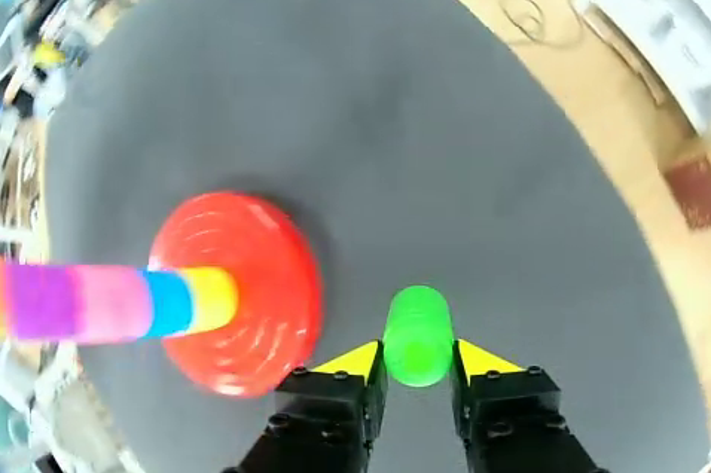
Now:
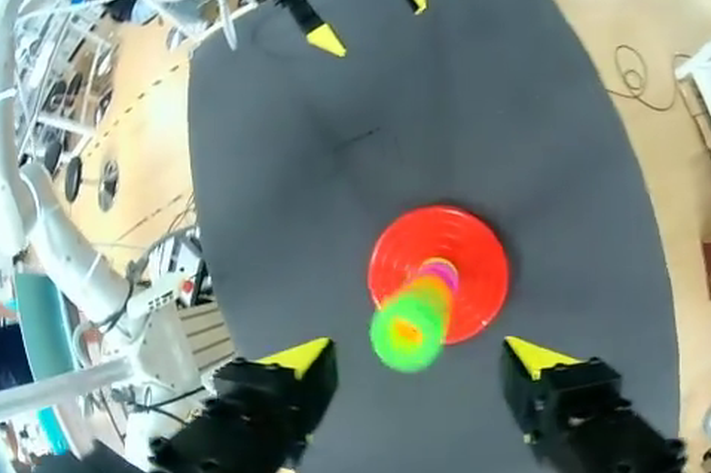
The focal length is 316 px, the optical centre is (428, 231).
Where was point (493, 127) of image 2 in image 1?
[259, 72]
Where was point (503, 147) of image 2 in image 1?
[272, 90]
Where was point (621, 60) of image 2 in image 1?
[510, 9]
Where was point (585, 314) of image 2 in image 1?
[472, 300]
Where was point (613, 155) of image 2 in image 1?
[445, 40]
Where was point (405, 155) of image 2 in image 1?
[172, 150]
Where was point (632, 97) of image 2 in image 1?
[534, 43]
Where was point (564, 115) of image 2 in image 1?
[356, 19]
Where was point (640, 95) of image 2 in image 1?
[542, 39]
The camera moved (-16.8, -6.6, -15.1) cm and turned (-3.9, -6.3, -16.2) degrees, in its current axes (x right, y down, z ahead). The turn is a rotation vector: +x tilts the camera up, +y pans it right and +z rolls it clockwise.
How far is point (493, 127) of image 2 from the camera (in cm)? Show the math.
Match in image 1: (259, 72)
Lens distortion: too large to triangulate
Estimated depth ≈ 39.3 cm
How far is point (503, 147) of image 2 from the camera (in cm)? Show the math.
Match in image 1: (272, 90)
Lens distortion: too large to triangulate
Estimated depth ≈ 39.2 cm
